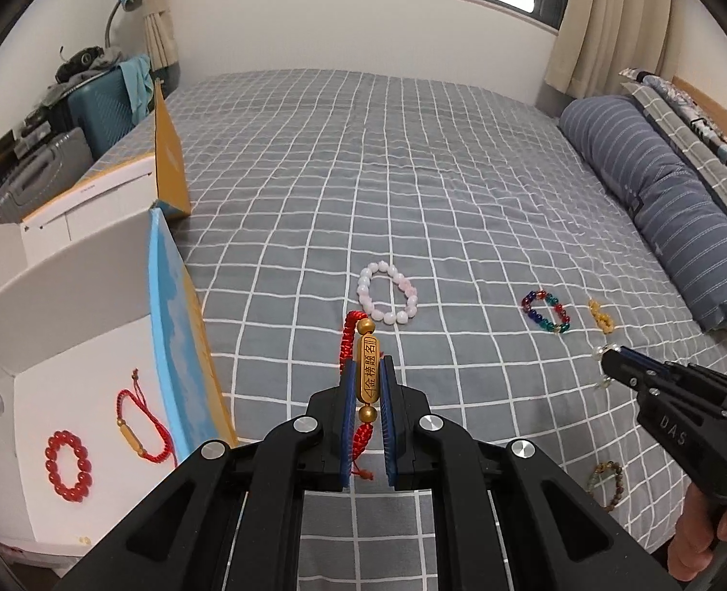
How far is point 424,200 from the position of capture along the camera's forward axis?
44.3cm

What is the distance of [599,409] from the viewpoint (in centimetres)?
23.3

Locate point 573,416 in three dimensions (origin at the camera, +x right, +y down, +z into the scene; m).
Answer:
(0.215, 0.123, 0.229)

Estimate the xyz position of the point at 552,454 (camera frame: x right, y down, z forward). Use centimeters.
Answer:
(17.5, 14.7, 20.6)

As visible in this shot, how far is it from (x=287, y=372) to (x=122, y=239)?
0.186 m

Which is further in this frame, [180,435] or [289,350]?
[289,350]

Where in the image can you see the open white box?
[103, 347]

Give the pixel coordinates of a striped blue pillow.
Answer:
(658,193)

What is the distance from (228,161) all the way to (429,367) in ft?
1.684

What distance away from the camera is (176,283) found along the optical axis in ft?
0.651

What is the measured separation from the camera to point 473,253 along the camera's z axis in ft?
1.207

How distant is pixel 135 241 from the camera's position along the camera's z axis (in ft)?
0.636

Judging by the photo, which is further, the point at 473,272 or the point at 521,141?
the point at 521,141

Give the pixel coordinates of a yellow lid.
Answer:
(168, 155)

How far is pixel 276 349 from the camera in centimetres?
25.5

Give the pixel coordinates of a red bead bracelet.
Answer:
(67, 465)

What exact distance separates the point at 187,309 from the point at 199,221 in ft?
0.732

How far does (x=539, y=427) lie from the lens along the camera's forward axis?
0.224 meters

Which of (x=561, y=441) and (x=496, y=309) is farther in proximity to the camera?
(x=496, y=309)

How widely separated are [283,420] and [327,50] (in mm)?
1125

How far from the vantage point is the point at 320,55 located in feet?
2.621

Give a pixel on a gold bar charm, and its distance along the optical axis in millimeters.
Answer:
(367, 373), 113 millimeters
